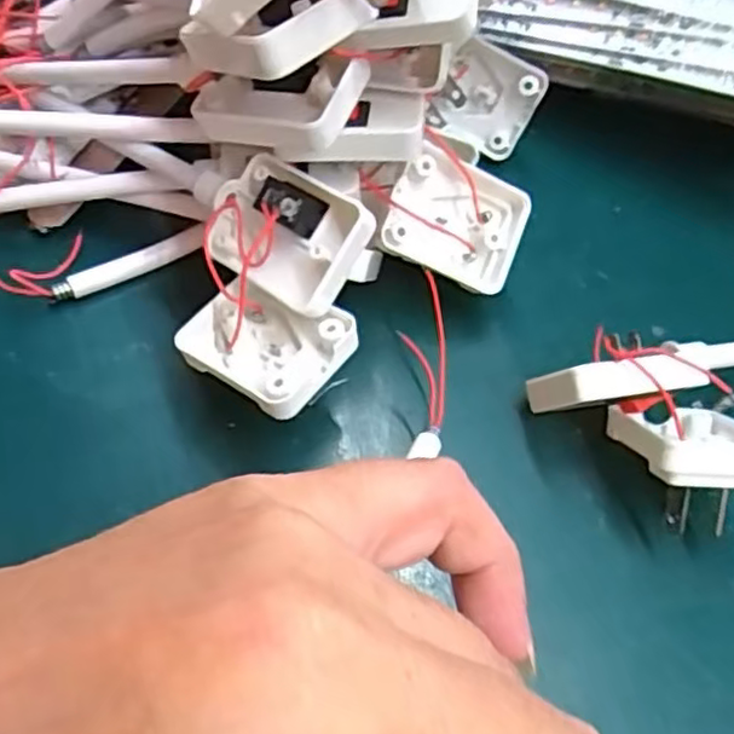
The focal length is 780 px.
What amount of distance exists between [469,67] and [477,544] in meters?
0.240

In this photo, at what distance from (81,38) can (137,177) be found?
6.0cm

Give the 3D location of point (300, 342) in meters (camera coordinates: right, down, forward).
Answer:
(-0.021, -0.008, 0.243)

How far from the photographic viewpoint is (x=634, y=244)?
0.319 metres

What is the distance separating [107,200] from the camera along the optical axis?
0.923ft

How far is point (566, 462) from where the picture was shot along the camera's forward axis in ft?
0.869

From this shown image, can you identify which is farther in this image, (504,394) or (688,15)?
(688,15)

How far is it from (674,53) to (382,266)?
141mm

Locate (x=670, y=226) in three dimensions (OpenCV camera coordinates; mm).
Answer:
(127, -59, 327)

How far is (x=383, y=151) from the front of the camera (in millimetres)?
242

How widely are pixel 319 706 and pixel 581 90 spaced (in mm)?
317

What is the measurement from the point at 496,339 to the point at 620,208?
0.300 feet

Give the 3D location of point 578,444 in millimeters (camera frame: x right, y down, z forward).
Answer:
(72, 26, 268)

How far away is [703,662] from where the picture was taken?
0.763ft

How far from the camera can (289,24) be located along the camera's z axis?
18.6 centimetres

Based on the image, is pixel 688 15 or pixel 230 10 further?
pixel 688 15

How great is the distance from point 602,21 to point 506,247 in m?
0.110

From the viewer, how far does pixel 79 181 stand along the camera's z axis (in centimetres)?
27.3

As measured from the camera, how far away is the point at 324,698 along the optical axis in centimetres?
8.6

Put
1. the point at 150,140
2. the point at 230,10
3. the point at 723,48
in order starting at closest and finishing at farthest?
the point at 230,10 < the point at 150,140 < the point at 723,48

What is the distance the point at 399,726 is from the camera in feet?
0.297

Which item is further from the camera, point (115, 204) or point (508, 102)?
point (508, 102)

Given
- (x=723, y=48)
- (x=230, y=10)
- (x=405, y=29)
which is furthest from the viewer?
(x=723, y=48)
